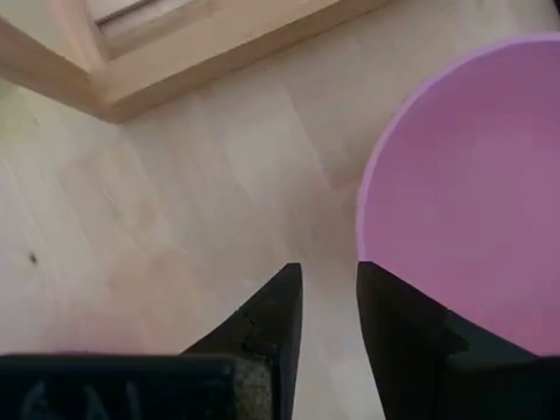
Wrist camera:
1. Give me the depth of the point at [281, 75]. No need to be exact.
21 cm
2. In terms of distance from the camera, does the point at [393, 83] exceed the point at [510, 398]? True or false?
True
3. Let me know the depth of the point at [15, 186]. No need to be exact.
22 cm
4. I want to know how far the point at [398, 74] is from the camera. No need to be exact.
21 cm
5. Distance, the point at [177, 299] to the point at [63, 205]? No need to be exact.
9 cm
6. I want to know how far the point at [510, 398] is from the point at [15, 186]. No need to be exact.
26 cm
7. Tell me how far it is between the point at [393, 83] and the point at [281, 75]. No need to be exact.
6 cm
